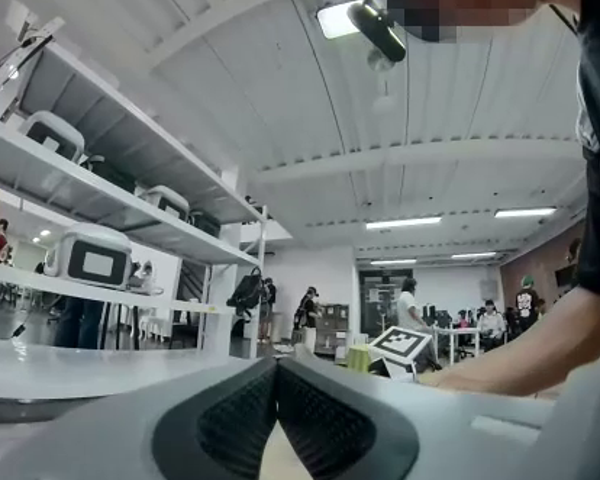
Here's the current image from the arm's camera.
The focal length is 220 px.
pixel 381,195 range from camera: 12.8 ft
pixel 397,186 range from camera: 11.8 ft
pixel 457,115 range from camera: 7.0 ft
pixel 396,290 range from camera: 22.0 ft
